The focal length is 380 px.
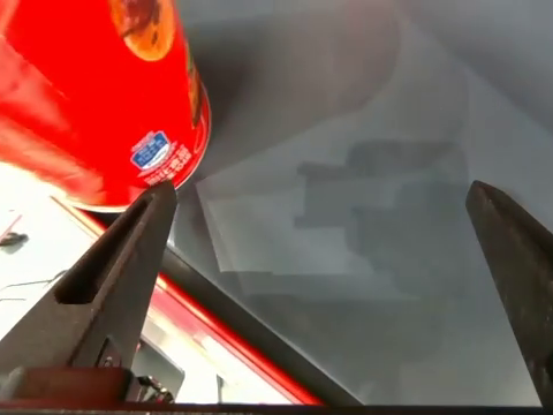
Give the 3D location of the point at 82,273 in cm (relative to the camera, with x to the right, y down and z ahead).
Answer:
(-4.4, 1.5, 8.8)

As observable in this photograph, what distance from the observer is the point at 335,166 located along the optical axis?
14.9cm

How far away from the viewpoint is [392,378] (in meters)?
0.137

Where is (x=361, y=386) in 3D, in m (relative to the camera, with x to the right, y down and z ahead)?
(0.031, 0.065, 0.136)

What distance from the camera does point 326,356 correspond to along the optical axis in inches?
5.36

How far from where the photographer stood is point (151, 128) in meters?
0.103

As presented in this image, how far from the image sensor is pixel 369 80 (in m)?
0.157

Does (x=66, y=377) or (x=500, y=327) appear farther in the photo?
(x=500, y=327)

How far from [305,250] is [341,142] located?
0.150 feet

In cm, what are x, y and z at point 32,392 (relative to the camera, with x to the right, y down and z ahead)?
(-4.0, 3.0, 6.3)

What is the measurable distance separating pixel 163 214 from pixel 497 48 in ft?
0.522

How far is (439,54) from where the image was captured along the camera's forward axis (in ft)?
0.531

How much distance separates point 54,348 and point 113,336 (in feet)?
0.048

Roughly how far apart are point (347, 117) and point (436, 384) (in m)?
0.108

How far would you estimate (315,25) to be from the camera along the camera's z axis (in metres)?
0.159

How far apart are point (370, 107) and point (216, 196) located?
0.238ft

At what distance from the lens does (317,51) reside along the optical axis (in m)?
0.157

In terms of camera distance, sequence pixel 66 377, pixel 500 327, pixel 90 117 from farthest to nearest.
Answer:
pixel 500 327
pixel 90 117
pixel 66 377

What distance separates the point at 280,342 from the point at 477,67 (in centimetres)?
14.2

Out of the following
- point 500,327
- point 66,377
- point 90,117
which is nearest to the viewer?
point 66,377

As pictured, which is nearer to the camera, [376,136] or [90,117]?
[90,117]

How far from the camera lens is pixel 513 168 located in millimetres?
156

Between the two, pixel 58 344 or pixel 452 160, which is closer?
pixel 58 344
